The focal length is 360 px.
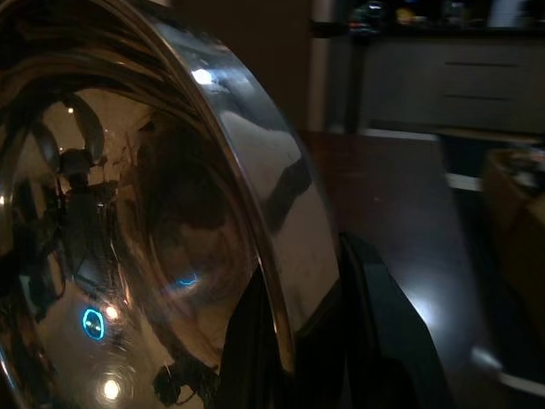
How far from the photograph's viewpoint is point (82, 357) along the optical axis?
0.536 ft

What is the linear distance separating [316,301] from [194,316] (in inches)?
3.26

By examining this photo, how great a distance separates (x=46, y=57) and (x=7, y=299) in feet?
0.390

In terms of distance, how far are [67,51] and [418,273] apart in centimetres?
32.1

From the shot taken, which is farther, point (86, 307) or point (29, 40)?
point (86, 307)

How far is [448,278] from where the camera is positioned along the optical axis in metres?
0.326

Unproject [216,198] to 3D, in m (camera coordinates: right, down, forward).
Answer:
(-0.019, -0.002, 0.118)

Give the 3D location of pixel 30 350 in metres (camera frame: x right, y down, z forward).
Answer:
(-0.115, 0.069, 0.171)

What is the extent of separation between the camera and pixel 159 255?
0.146 m

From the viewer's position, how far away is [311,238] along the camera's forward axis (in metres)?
0.073

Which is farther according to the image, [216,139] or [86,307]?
[86,307]

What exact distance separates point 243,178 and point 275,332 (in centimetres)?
2.9

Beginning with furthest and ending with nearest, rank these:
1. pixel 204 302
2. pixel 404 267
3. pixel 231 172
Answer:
pixel 404 267
pixel 204 302
pixel 231 172

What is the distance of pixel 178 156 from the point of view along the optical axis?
0.124 meters

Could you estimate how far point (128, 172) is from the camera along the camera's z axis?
0.468 feet

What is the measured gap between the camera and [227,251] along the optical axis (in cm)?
12.0

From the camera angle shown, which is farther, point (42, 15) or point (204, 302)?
point (204, 302)

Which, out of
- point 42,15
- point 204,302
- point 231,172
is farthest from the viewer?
point 204,302

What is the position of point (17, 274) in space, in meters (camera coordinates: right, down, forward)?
(-0.119, 0.033, 0.167)

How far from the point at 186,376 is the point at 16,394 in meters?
0.093

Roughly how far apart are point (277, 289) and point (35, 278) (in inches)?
6.01

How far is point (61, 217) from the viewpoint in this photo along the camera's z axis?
161 millimetres

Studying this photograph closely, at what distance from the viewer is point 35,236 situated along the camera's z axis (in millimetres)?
164
